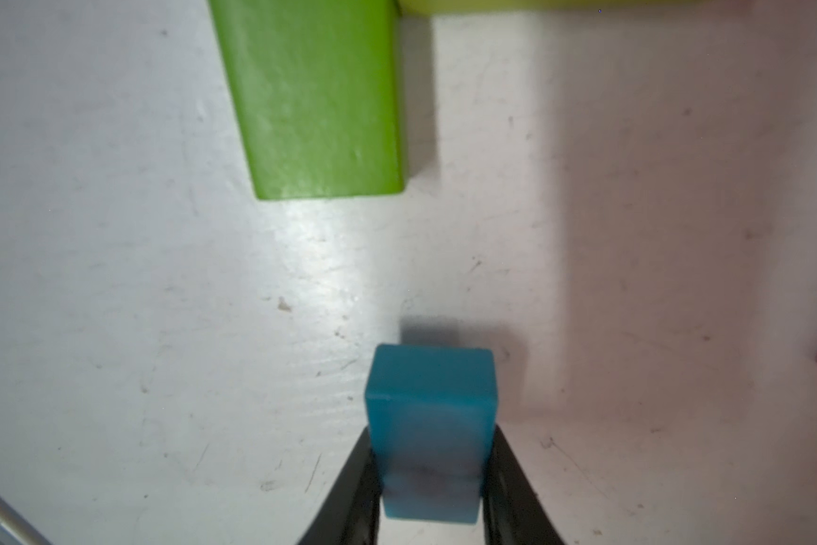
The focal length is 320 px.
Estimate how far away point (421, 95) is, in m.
0.07
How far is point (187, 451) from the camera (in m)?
0.11
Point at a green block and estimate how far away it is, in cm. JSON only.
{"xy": [306, 34], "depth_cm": 5.4}
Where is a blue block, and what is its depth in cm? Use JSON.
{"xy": [432, 388], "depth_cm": 7.2}
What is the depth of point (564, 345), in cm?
9.5
